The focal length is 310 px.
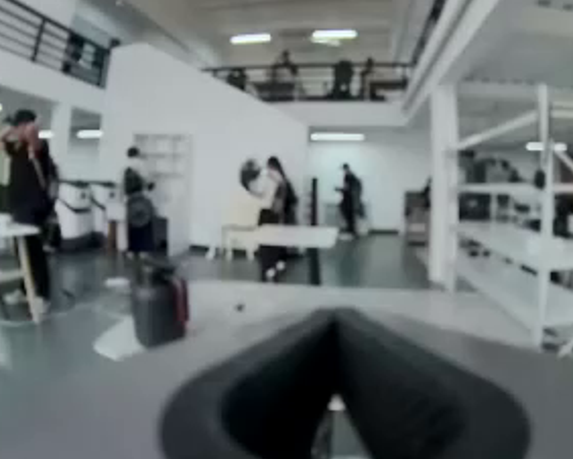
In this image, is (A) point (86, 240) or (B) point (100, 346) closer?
(B) point (100, 346)

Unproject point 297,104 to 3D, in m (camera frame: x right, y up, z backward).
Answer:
(0.181, 2.408, -5.590)

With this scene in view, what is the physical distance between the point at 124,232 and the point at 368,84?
202.60 inches

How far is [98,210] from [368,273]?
415.5 centimetres

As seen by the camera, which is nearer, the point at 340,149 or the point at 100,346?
the point at 100,346

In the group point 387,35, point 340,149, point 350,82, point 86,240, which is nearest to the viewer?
point 86,240

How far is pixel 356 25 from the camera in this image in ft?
24.147

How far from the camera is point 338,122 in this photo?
5510 millimetres

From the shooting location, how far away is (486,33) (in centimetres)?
167.5

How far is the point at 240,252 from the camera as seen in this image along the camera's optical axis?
489.2cm

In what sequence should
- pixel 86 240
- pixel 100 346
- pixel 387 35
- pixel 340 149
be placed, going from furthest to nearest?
pixel 387 35
pixel 340 149
pixel 86 240
pixel 100 346

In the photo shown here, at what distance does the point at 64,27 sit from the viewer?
12.631 feet

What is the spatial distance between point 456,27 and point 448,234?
7.303 ft

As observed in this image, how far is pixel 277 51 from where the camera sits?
847.5cm

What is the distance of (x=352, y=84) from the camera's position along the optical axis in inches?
229.96

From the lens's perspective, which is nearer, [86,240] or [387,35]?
[86,240]

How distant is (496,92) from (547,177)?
9.265 feet

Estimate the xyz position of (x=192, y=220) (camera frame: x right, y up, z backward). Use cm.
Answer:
(-149.5, 11.7, -486.5)

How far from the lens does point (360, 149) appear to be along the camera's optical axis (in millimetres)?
6311

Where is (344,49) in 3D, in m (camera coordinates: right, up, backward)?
(1.760, 5.681, -8.468)

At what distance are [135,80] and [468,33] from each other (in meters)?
5.181

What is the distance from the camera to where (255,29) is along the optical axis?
26.027 ft

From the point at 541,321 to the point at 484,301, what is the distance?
29.48 inches
